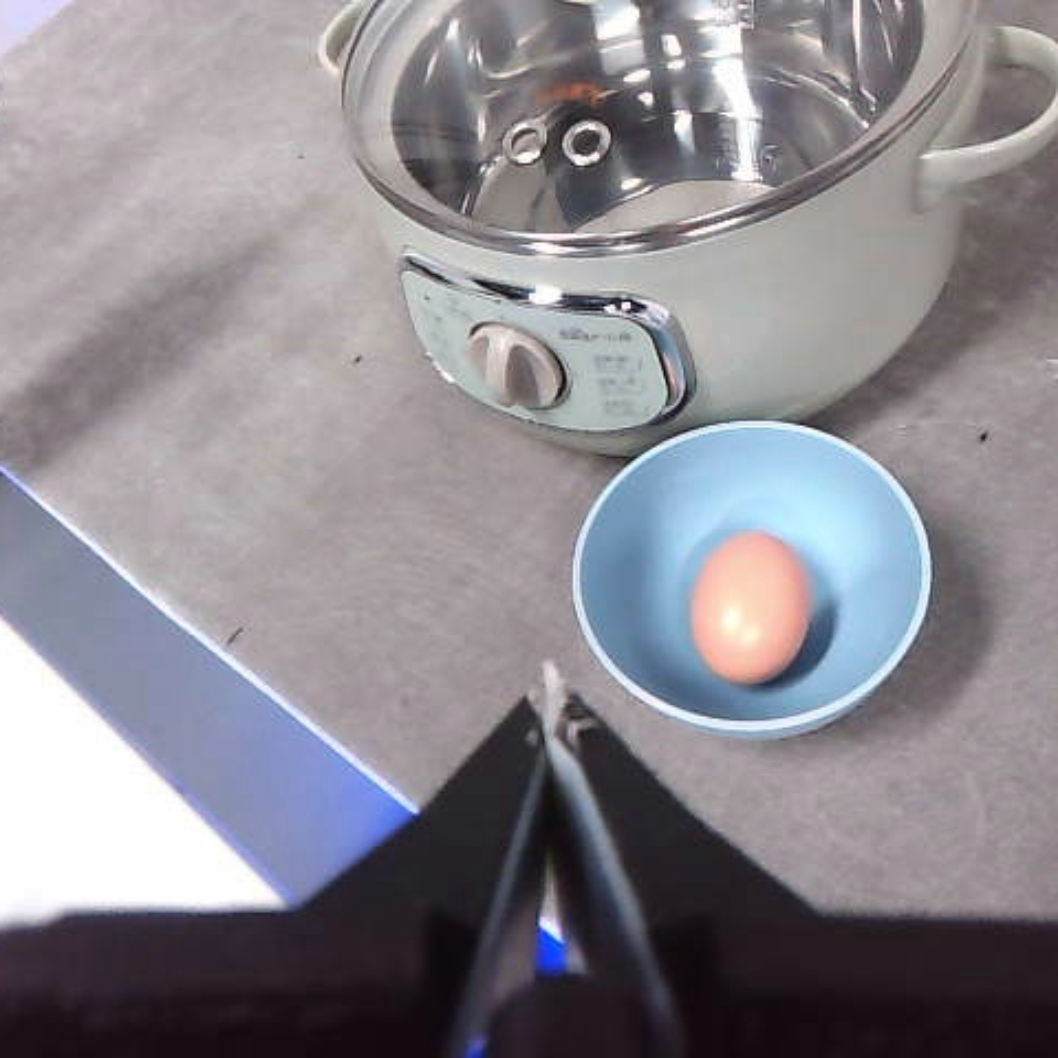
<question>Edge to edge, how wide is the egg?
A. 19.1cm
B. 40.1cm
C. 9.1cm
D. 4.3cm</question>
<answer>D.</answer>
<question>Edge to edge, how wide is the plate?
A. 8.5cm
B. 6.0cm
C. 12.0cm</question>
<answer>C.</answer>
